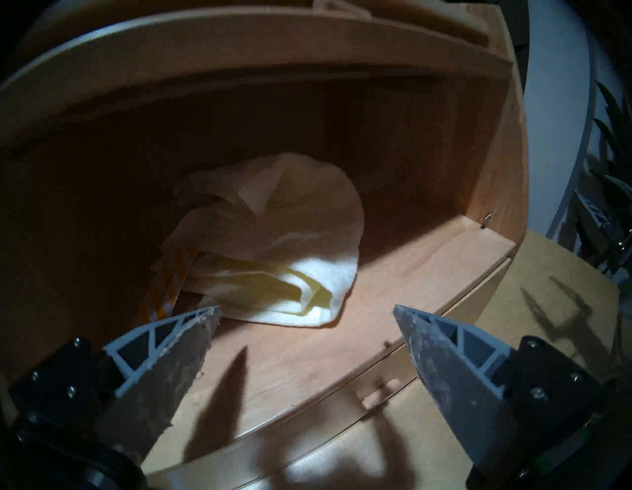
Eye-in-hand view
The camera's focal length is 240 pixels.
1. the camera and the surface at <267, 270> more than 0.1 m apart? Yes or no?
yes
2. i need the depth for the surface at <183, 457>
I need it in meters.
~0.102 m
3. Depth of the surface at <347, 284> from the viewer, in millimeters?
~192 mm
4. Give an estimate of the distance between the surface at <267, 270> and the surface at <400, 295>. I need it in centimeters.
~10.7 cm
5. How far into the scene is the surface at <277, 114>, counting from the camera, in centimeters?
~37.5 cm
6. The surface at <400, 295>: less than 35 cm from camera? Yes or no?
yes
